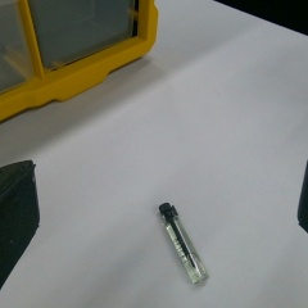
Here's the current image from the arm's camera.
Does the surface at column 19, row 199 or the surface at column 301, row 163 sit farther from the camera?
Answer:
the surface at column 301, row 163
Work out how far the surface at column 156, row 76 is from the camera's viewpoint. (in mm)
Answer:
294 millimeters
how far away is the surface at column 8, row 64 from the camera in this shot
(in mm)
Answer:
208 millimeters
Where along the depth axis is the surface at column 41, row 203, counting from the camera, in mm?
Answer:
183 millimeters
